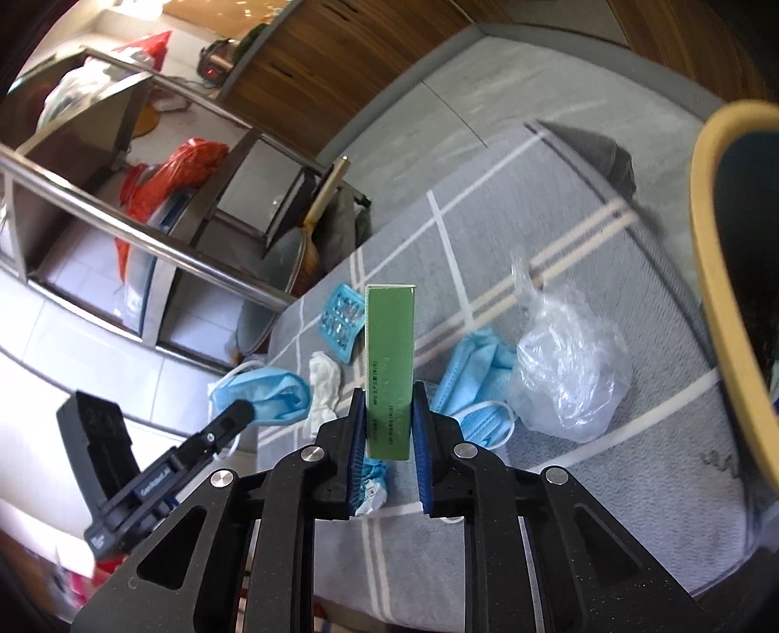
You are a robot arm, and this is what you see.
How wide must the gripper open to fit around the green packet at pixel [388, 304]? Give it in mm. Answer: Around 17 mm.
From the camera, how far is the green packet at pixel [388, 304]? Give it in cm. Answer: Around 10.3 cm.
